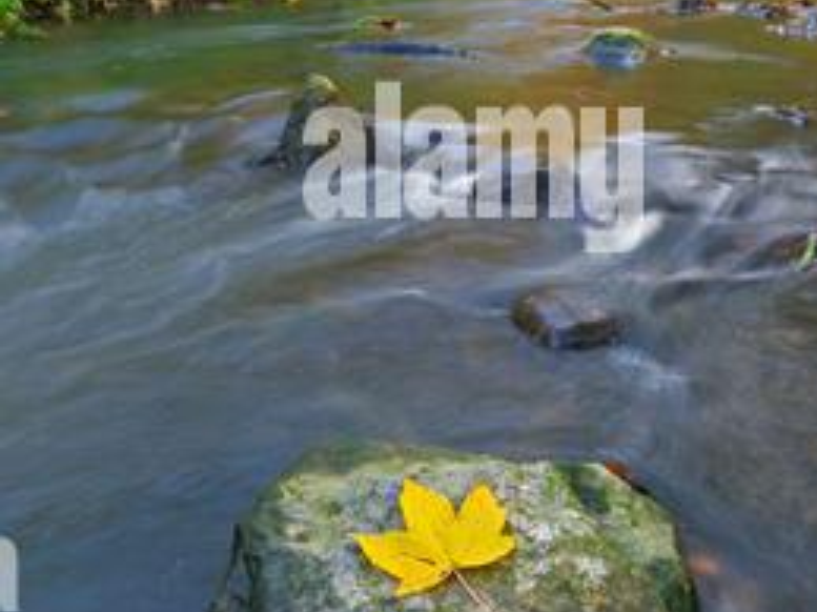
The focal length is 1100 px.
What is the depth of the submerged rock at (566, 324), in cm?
289.0
